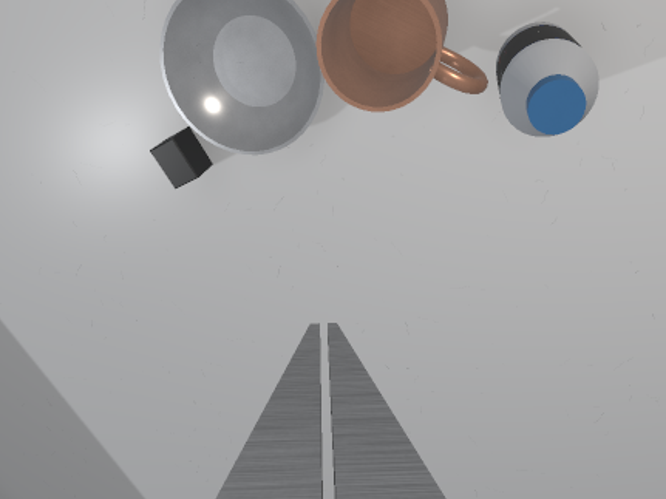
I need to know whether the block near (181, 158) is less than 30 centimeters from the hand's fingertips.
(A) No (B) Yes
(A) No
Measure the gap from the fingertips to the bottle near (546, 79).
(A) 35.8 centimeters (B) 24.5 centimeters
(B) 24.5 centimeters
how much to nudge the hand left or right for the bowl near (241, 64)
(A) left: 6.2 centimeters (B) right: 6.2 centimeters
(A) left: 6.2 centimeters
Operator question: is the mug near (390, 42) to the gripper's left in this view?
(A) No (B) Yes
(A) No
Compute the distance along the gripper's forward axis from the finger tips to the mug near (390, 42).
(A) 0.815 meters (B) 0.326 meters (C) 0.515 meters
(B) 0.326 meters
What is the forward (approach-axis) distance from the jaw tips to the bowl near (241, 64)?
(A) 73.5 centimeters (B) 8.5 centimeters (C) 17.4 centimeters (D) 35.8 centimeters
(D) 35.8 centimeters
